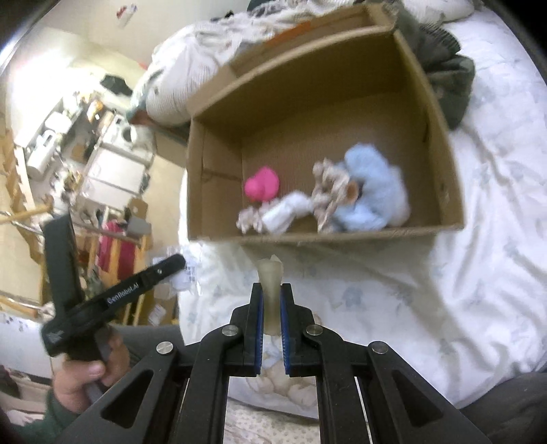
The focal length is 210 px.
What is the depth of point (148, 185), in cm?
219.8
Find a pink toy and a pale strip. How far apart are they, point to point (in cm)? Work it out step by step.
Pink toy: pixel (262, 184), depth ≈ 27.0 cm
Pale strip: pixel (271, 287), depth ≈ 12.7 cm
Offset in the image plane ≈ 10.0 cm
Depth offset = 27.0 - 12.7 = 14.3 cm
Distance = sqrt(offset in the image plane^2 + depth offset^2) = sqrt(10.0^2 + 14.3^2) = 17.4 cm
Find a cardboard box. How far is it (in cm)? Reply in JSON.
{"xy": [441, 143], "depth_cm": 10.3}
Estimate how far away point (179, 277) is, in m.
0.220
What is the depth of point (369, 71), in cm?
15.8
